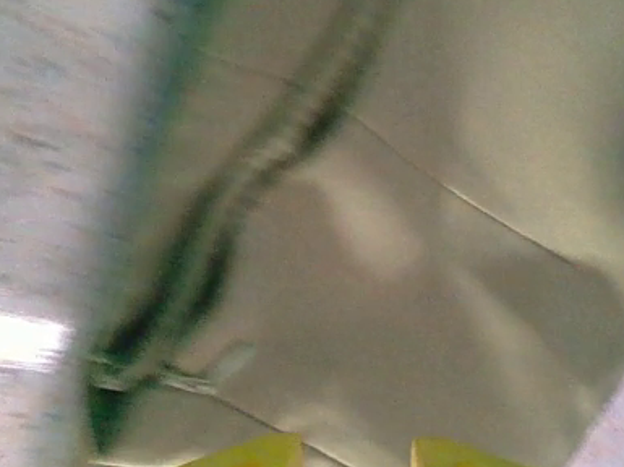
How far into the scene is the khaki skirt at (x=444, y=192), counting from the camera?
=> 167 mm
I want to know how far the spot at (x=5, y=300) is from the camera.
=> 148 mm
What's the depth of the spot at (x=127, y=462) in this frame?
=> 145 mm
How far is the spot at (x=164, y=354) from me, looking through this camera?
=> 144 mm
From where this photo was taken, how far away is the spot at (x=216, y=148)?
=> 139 mm
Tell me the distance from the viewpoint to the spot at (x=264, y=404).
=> 162 mm
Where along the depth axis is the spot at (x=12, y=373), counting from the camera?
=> 156 mm
